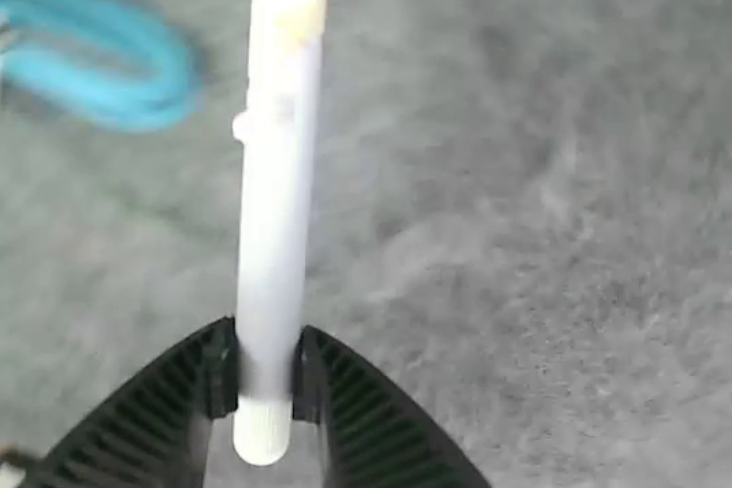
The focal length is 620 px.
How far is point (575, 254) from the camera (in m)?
0.203
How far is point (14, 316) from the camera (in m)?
0.221
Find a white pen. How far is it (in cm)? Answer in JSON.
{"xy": [282, 163], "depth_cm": 11.3}
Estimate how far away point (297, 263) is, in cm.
12.2
